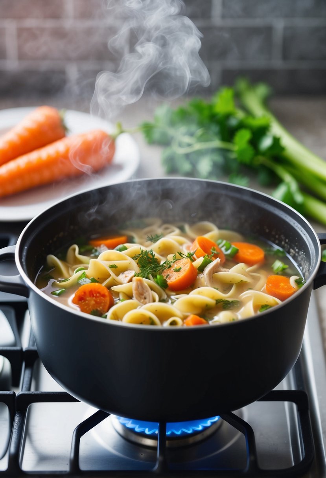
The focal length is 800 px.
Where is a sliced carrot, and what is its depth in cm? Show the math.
Position in the image: (93, 298)
Edges: (74, 295), (113, 302)
Apparent size = √((113 - 74)² + (302 - 295)²) = 40 px
True size ≈ 3.5 cm
Distance from the camera = focal length × true size / apparent size = 800 × 3.5 / 40 = 70.0 cm
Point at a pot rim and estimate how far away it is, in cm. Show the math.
Position in the image: (151, 327)
Edges: (17, 267), (321, 248)
Apparent size = √((321 - 17)² + (267 - 248)²) = 305 px
True size ≈ 22.6 cm
Distance from the camera = focal length × true size / apparent size = 800 × 22.6 / 305 = 59.3 cm
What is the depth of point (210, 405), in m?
0.598
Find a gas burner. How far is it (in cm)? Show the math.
Position in the image: (172, 431)
Edges: (115, 429), (215, 431)
Apparent size = √((215 - 115)² + (431 - 429)²) = 100 px
True size ≈ 8.2 cm
Distance from the camera = focal length × true size / apparent size = 800 × 8.2 / 100 = 65.6 cm
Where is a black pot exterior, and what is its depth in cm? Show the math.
Position in the image: (155, 351)
Edges: (30, 315), (308, 305)
Apparent size = √((308 - 30)² + (315 - 305)²) = 278 px
True size ≈ 20.7 cm
Distance from the camera = focal length × true size / apparent size = 800 × 20.7 / 278 = 59.6 cm
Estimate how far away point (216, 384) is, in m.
0.589
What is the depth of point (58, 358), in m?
0.608
